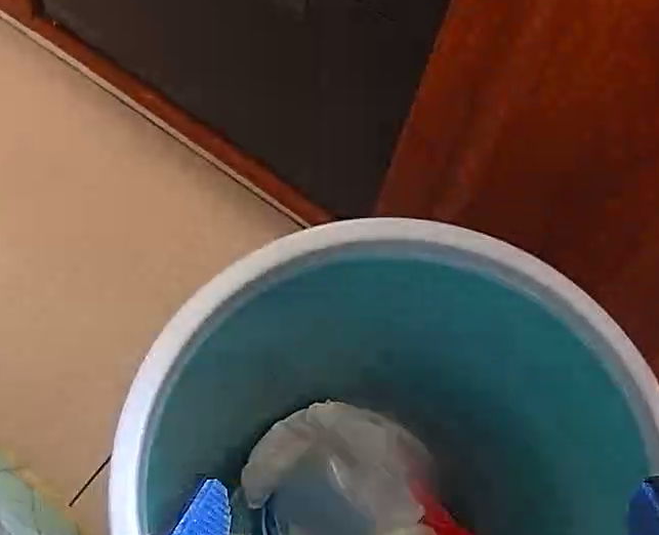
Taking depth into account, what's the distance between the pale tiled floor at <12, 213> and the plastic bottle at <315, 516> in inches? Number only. 23.6
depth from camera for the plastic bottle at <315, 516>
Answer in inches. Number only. 14.7
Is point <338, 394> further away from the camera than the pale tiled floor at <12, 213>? No.
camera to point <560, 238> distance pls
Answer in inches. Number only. 19.8
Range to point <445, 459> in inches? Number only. 16.2
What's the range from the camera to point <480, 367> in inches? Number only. 13.2
